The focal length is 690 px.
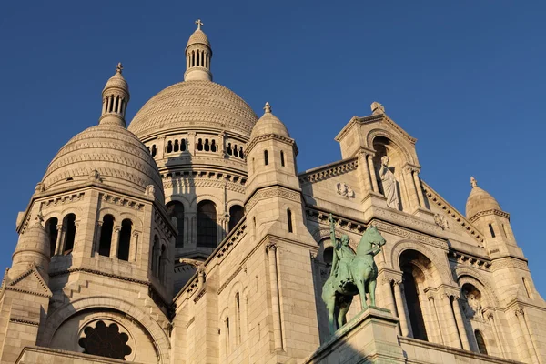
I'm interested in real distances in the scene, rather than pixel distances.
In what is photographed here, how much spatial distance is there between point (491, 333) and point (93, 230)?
60.6ft

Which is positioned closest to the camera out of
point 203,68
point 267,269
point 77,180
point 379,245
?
point 379,245

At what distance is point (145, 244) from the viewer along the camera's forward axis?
33406mm

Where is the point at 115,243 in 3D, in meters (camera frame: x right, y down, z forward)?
(-7.42, 2.89, 32.66)

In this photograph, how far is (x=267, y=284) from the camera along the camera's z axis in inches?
952

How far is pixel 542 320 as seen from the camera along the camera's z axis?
29938 mm

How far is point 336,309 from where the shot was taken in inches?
826

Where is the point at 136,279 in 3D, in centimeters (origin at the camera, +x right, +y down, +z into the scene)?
(-631, 451, 3203)

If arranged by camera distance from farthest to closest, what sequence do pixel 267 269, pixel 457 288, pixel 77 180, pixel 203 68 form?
pixel 203 68, pixel 77 180, pixel 457 288, pixel 267 269

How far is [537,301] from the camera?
30.7 m

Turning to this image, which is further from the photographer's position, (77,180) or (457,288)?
(77,180)

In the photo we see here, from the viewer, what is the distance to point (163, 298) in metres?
33.7

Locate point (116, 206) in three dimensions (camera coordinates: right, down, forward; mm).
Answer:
(-7646, 1175, 33844)

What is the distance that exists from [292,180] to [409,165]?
26.9ft

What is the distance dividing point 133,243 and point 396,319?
1773cm

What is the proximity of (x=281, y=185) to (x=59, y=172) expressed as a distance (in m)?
14.5

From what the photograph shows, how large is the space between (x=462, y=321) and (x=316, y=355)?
34.8 feet

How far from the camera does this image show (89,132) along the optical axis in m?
37.8

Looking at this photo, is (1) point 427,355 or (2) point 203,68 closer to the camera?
(1) point 427,355

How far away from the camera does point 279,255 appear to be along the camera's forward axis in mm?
24719

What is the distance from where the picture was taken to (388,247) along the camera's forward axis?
28609 millimetres

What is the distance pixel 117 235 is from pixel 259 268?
10550 millimetres
